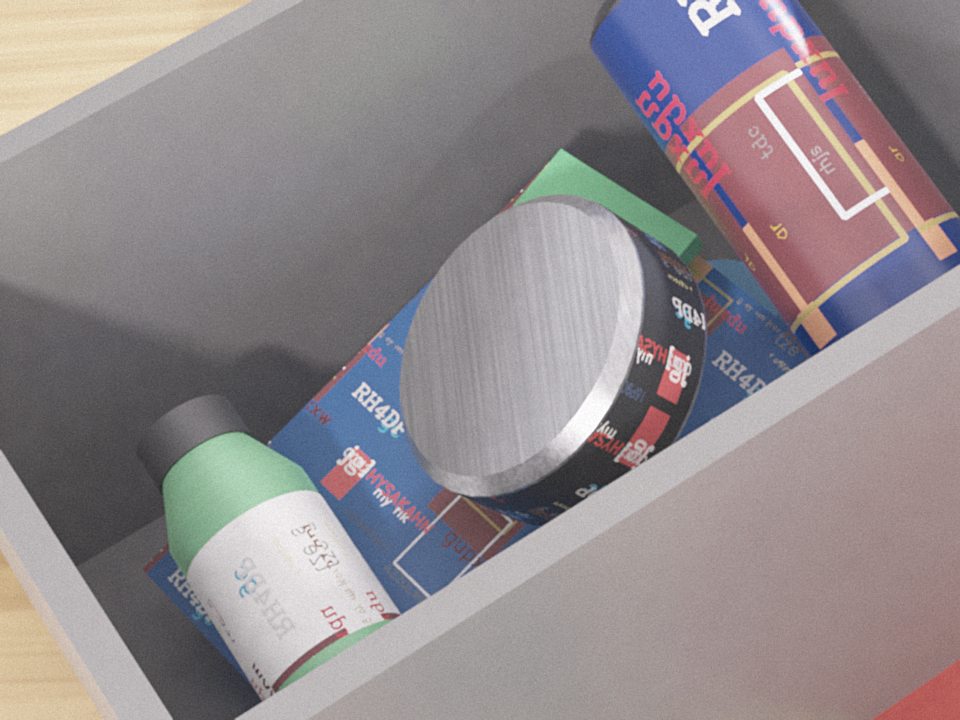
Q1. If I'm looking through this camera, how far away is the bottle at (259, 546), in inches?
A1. 22.3

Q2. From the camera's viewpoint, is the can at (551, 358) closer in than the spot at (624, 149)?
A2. yes

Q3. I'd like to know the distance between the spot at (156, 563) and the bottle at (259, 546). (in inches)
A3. 2.8

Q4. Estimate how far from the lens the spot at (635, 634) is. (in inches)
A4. 19.9

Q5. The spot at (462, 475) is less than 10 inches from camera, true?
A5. no

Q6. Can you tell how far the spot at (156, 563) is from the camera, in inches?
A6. 24.8

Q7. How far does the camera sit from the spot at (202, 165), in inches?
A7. 23.7

